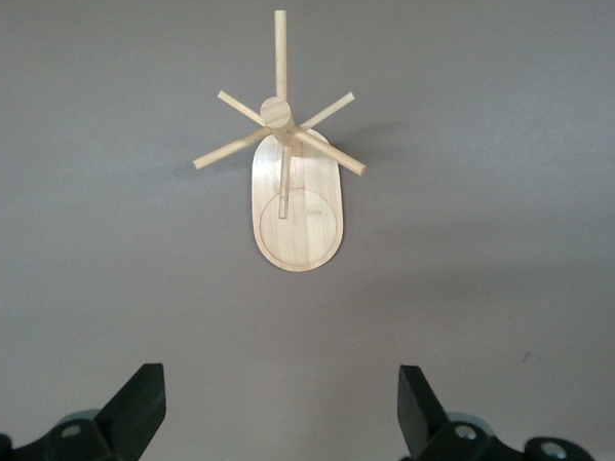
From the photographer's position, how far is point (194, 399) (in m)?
0.656

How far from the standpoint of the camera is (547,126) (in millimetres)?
600

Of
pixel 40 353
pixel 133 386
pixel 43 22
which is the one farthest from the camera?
pixel 40 353

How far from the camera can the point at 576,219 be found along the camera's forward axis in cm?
61.3

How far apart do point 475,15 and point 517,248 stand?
0.355m

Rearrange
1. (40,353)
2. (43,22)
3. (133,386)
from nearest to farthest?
1. (133,386)
2. (43,22)
3. (40,353)

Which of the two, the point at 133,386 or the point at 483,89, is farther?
the point at 483,89

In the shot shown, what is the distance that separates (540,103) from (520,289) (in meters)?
0.285

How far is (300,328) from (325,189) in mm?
225

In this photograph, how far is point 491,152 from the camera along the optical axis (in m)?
0.605

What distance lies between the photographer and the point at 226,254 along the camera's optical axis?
62.8cm

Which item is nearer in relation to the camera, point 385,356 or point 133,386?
point 133,386

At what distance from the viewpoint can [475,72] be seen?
59.3 centimetres

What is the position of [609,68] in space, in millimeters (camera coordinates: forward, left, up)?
(590, -446, 240)

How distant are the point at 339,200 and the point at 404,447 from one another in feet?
1.407

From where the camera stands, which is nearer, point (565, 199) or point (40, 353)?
point (565, 199)

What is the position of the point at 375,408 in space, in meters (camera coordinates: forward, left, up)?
(0.652, -0.112, -0.295)

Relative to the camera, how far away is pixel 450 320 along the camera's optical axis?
633mm

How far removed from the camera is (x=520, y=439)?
0.653 meters

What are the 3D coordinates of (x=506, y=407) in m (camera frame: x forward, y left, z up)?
(0.647, -0.329, -0.292)

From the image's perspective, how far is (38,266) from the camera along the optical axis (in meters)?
0.633

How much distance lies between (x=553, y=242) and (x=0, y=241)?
876 mm

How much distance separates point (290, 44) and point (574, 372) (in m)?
0.686
